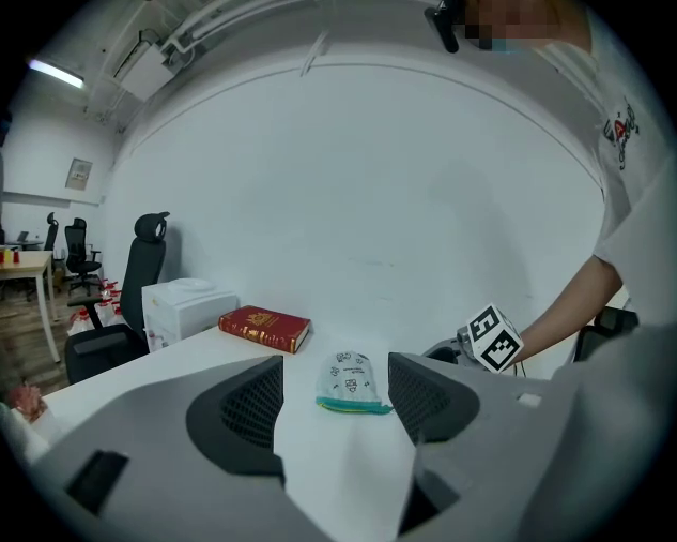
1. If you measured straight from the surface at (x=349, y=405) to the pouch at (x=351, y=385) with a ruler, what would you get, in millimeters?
About 51 mm apart.
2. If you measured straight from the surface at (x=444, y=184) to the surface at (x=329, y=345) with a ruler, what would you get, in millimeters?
About 731 mm apart.
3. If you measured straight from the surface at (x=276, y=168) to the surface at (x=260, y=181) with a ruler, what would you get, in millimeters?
About 90 mm apart.
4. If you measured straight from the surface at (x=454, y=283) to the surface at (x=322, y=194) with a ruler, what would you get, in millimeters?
About 595 mm apart.
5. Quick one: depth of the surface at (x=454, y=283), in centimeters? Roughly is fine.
Approximately 52 cm.
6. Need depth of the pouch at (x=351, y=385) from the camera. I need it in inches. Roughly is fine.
12 in from the camera.
